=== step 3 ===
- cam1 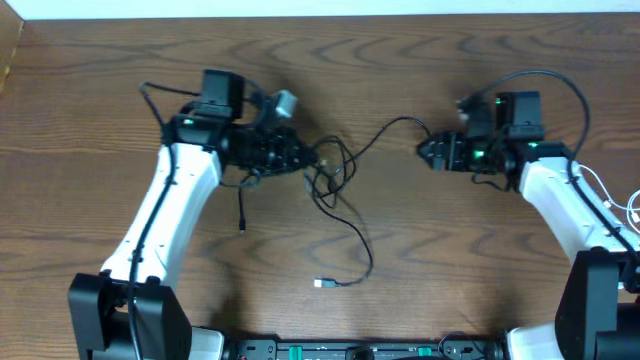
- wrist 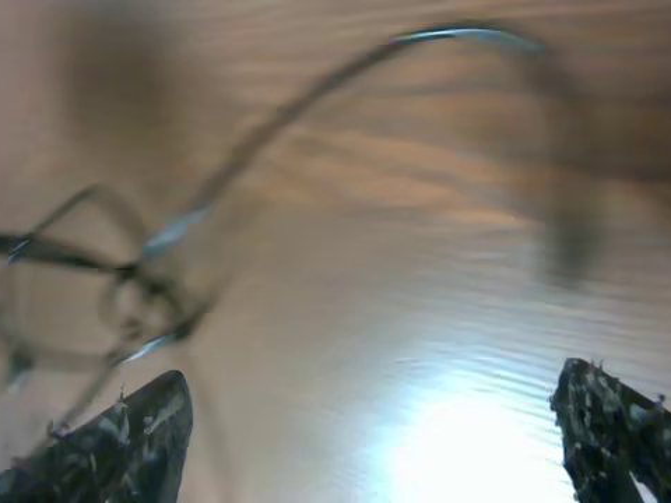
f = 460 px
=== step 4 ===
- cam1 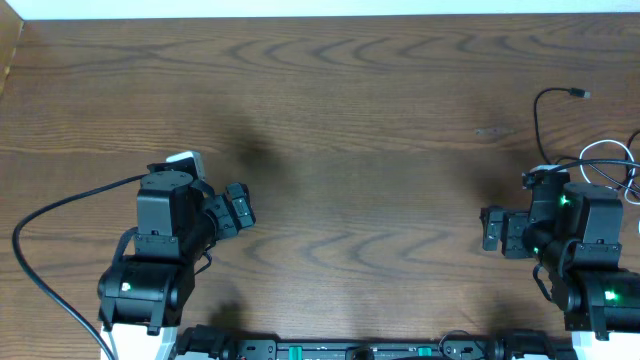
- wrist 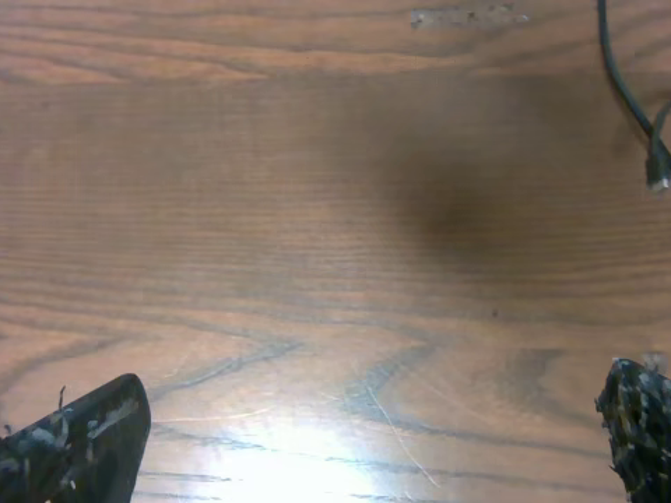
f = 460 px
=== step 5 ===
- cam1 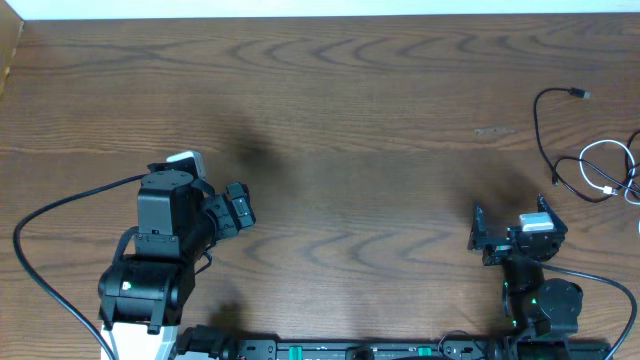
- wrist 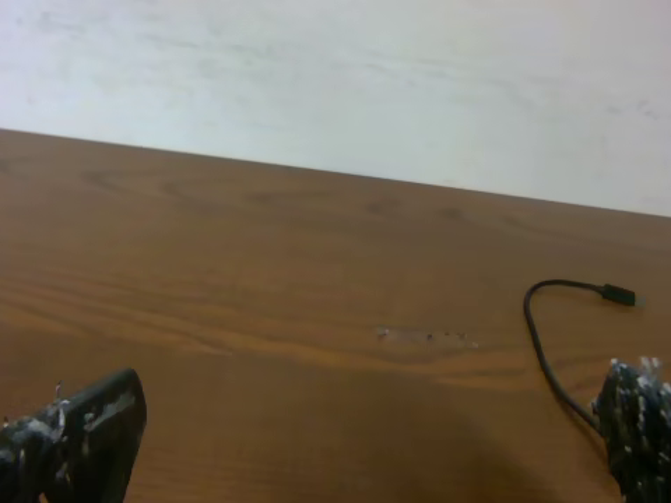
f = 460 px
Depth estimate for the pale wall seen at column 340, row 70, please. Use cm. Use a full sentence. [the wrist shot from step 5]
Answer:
Looking through the camera, the pale wall seen at column 340, row 70 is about 54.6 cm away.
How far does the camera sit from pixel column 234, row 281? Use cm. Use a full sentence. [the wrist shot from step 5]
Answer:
From where the picture was taken, pixel column 234, row 281 is about 39.7 cm away.
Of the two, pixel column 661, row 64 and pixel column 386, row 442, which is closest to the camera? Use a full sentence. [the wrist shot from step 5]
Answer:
Checking pixel column 661, row 64 against pixel column 386, row 442, the one with less depth is pixel column 386, row 442.
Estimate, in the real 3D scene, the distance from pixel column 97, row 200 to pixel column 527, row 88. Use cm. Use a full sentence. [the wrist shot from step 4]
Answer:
In the real scene, pixel column 97, row 200 and pixel column 527, row 88 are separated by 29.8 cm, point to point.
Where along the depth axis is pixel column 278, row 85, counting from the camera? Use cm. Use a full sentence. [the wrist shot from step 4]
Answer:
The camera sees pixel column 278, row 85 at a depth of 31.4 cm.
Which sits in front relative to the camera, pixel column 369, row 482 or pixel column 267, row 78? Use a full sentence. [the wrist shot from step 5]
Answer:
Of pixel column 369, row 482 and pixel column 267, row 78, nearest the camera position is pixel column 369, row 482.
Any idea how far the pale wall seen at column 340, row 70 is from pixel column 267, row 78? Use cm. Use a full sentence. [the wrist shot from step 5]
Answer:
The direct distance between the pale wall seen at column 340, row 70 and pixel column 267, row 78 works out to 9.0 cm.
